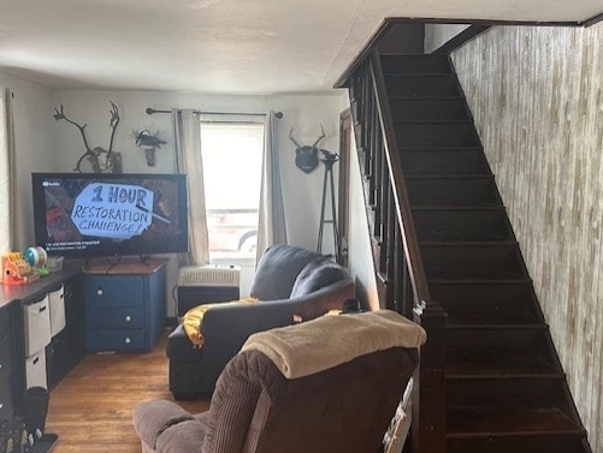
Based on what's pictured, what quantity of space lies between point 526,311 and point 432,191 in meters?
0.91

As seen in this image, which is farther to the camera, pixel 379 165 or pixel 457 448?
pixel 379 165

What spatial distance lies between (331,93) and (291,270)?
5.80ft

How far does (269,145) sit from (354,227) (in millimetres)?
1271

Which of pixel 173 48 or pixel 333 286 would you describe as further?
pixel 333 286

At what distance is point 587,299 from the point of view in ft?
8.17

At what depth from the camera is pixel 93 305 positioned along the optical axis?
184 inches

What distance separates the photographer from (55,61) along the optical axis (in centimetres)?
368

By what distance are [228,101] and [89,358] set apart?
2.59m

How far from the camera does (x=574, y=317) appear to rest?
8.58 feet

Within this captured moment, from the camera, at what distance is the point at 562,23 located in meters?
2.44

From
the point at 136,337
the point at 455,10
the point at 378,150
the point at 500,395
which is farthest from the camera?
the point at 136,337

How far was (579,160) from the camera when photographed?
2.52 metres

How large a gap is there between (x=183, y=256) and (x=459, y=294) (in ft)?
9.92

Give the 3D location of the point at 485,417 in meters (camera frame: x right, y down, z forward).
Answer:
(0.86, 0.90, 2.64)

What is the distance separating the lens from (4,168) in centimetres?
394

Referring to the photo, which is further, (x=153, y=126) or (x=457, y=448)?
(x=153, y=126)

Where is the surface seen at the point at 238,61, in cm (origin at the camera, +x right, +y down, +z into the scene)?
(-39, -102, 359)

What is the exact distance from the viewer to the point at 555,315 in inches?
111

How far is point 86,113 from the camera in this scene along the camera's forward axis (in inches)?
207

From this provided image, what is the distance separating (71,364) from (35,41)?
2.50 meters

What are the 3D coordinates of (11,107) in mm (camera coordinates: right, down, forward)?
(-2041, -837, 4093)

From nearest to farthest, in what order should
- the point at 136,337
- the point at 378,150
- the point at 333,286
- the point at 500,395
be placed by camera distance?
the point at 500,395
the point at 378,150
the point at 333,286
the point at 136,337
